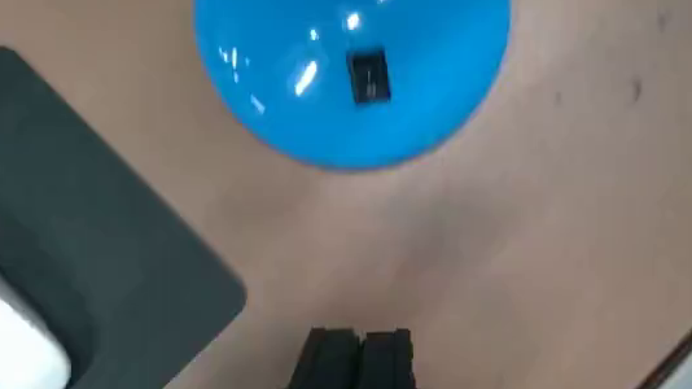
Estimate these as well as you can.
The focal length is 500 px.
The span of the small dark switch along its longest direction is 2 centimeters.
